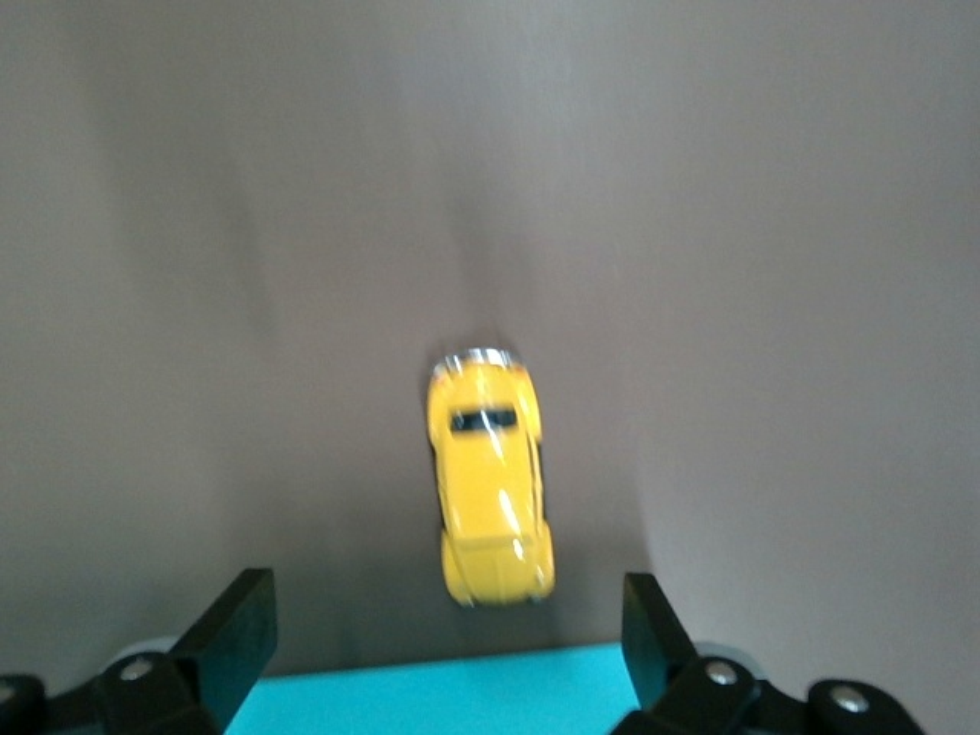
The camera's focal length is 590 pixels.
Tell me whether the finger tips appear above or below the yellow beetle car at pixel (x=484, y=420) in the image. below
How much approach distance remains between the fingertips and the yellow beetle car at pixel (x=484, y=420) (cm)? about 6 cm
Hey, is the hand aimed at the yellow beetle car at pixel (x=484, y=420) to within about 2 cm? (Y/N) N
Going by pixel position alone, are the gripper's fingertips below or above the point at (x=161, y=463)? below
